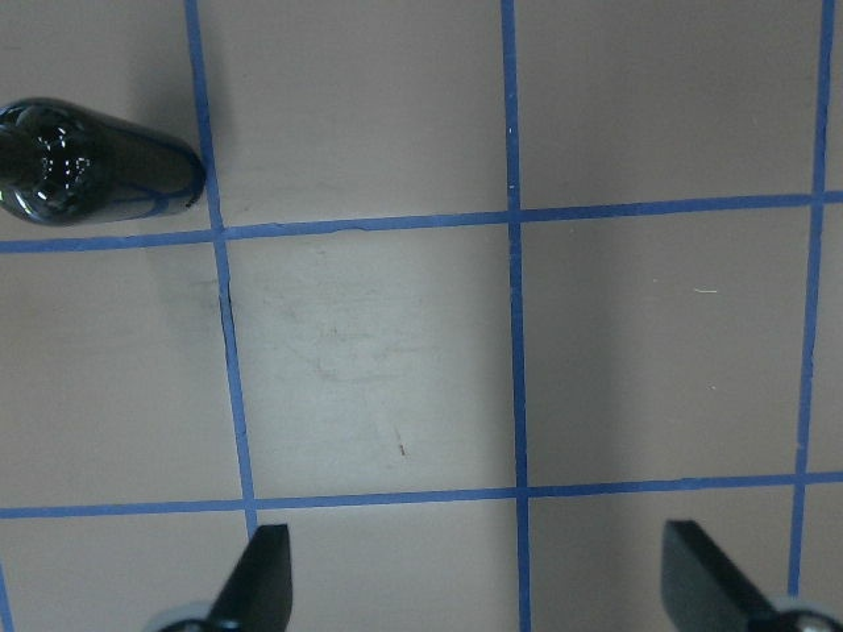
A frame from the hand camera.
Align with the bottle seen at 77,165: left or right?
I'd say left.
Estimate how much forward motion is left before the fingertips draw even with the bottle seen at 77,165. [m]
Around 0.186 meters to go.
How much higher or lower than the tool line is the bottle seen at 77,165, as seen by the wrist camera in m?
Move 0.122 meters up.
